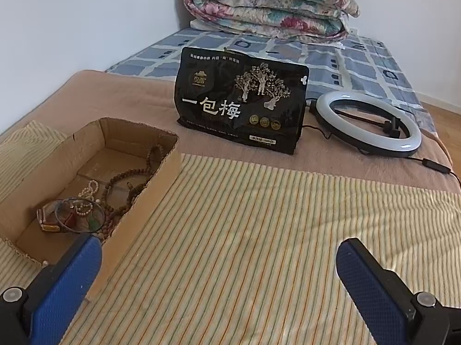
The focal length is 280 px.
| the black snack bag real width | 15 centimeters. |
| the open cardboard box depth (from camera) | 34 centimeters. |
